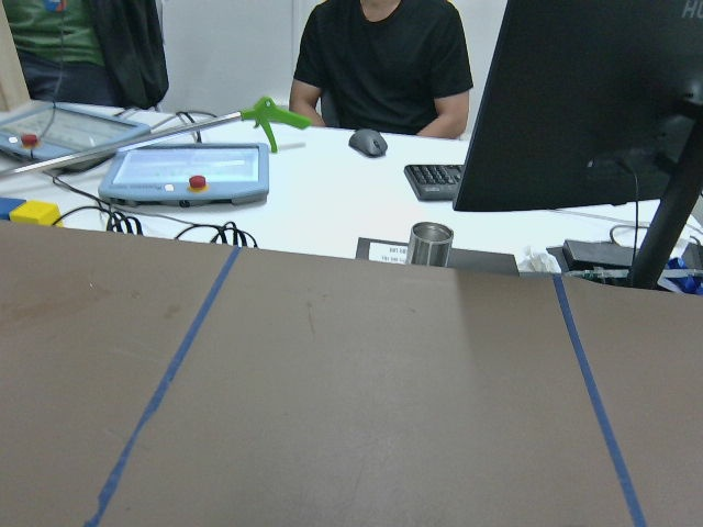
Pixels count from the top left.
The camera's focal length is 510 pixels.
Q: Depth comparison between pixel (634, 38) and pixel (277, 443): which is farther?
A: pixel (634, 38)
Q: Depth comparison between pixel (388, 279) and pixel (611, 374): which is farther?
A: pixel (388, 279)
Q: Depth comparison between pixel (624, 133) and pixel (311, 303): which is farther?
A: pixel (624, 133)
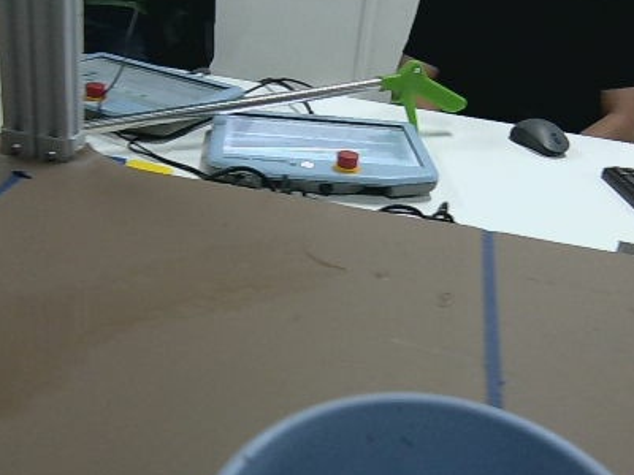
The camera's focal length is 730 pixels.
Q: Depth comparison between pixel (303, 433) and pixel (496, 298): which is farther?
A: pixel (496, 298)
Q: Depth comparison between pixel (484, 322) and pixel (192, 464): which is farther?
A: pixel (484, 322)
